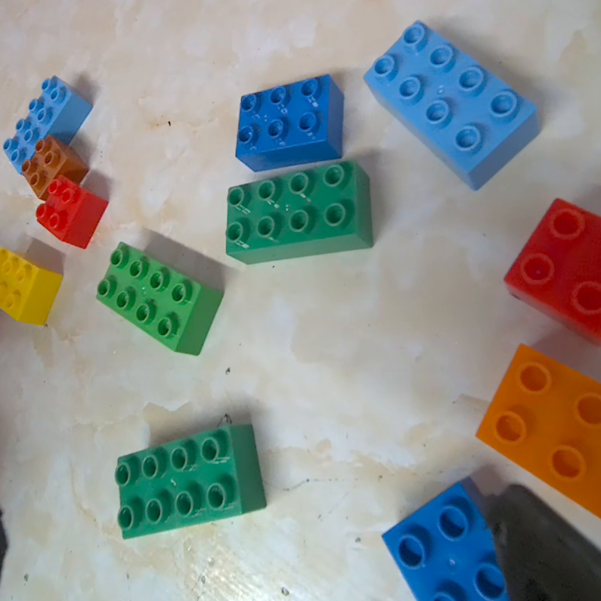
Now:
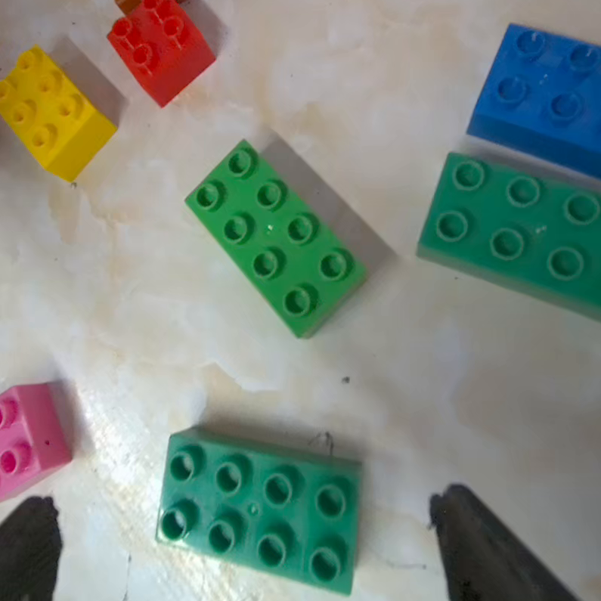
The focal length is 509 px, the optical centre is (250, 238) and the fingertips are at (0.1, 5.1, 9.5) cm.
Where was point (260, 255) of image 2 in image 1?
[140, 308]
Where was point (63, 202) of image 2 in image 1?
[42, 341]
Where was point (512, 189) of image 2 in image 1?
[260, 191]
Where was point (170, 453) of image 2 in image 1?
[117, 468]
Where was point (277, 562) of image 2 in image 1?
[189, 510]
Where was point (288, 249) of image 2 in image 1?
[155, 297]
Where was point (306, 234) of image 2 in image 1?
[161, 281]
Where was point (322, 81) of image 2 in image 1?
[169, 183]
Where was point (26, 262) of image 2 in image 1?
[27, 393]
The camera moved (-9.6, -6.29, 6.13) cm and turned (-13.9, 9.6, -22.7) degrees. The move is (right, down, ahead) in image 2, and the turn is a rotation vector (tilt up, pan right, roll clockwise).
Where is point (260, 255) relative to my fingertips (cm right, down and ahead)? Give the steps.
Same point in image 1: (140, 308)
Lens distortion: small
Corrected for the turn = (140, 308) rotated by (13.9, -9.6, 22.7) degrees = (52, 119)
Parallax in x = 52 - 260 = -208 px
Pixels from centre = 52 - 250 = -198 px
Depth = (focal length * move right - pixels from centre * move ahead) / parallax = (509 * (-9.6) - (-198) * 6.13) / (-208) = (-4886.4 - (-1213.74)) / (-208) = -3672.66 / (-208) = 17.7 cm
Right of the camera = (x - centre x) * depth / focal length = (260 - 250) * 17.7 / 509 = 0.3 cm
Down from the camera = (y - centre y) * depth / focal length = (255 - 238) * 17.7 / 509 = 0.6 cm
From the fingertips = (right, down, depth) - fingertips = (0.3, 0.6, 17.7) - (0.1, 5.1, 9.5) = (0.2, -4.5, 8.2) cm
If I closed now, would that point be between the fingertips? no
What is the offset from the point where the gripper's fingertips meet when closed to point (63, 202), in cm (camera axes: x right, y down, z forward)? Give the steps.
Same point in image 1: (42, 341)
Lens distortion: small
Corrected for the turn = (42, 341) rotated by (13.9, -9.6, 22.7) degrees = (-66, 109)
Parallax in x = -66 - 63 = -129 px
Pixels from centre = -66 - 250 = -316 px
Depth = (focal length * move right - pixels from centre * move ahead) / parallax = (509 * (-9.6) - (-316) * 6.13) / (-129) = (-4886.4 - (-1937.08)) / (-129) = -2949.32 / (-129) = 22.9 cm
Right of the camera = (x - centre x) * depth / focal length = (63 - 250) * 22.9 / 509 = -8.4 cm
Down from the camera = (y - centre y) * depth / focal length = (202 - 238) * 22.9 / 509 = -1.6 cm
From the fingertips = (right, down, depth) - fingertips = (-8.4, -1.6, 22.9) - (0.1, 5.1, 9.5) = (-8.5, -6.7, 13.4) cm
If I closed now, would that point be between the fingertips? no
